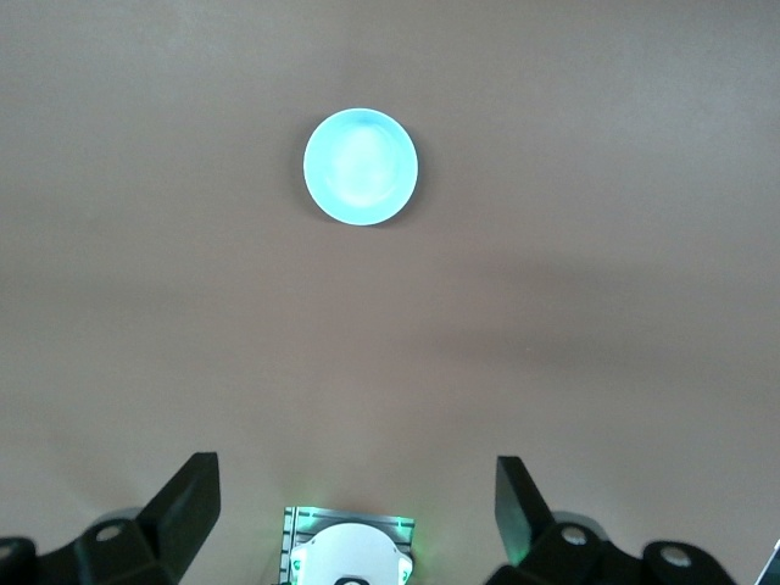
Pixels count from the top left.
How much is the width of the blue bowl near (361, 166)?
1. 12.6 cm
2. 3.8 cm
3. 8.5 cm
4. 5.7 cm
1
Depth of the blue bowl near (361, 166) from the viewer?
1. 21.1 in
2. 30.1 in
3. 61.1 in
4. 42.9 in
1
